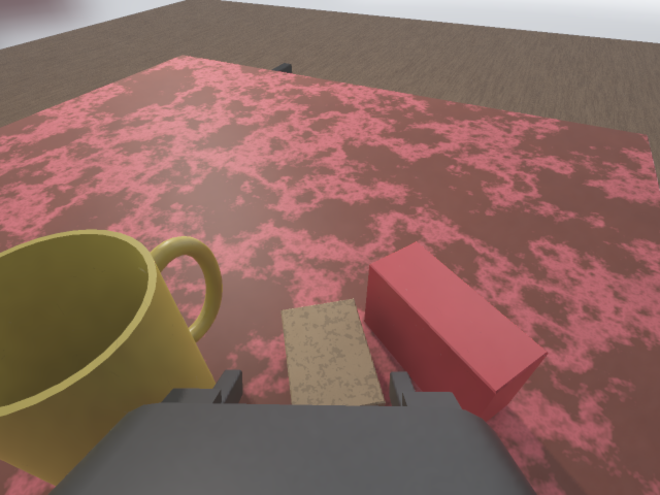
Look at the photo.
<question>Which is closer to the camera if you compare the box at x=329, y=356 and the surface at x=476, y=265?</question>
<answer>The box at x=329, y=356 is the nearer one.</answer>
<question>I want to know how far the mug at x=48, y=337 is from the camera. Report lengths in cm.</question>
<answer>Maybe 18.2 cm.</answer>
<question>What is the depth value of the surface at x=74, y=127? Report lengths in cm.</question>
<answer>Somewhere near 48.4 cm.</answer>
